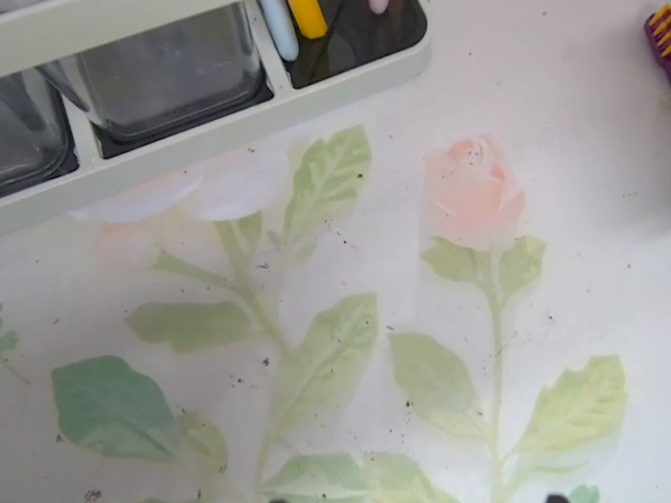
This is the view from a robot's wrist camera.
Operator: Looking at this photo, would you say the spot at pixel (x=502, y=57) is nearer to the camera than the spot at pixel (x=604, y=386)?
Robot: Nope
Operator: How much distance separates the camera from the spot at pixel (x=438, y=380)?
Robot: 0.216 m
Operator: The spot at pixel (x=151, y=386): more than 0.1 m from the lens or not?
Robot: Yep
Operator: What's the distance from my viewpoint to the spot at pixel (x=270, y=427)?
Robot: 0.216 m
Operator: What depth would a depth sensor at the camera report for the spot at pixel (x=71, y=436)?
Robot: 0.221 m
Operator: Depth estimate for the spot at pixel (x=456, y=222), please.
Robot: 0.231 m
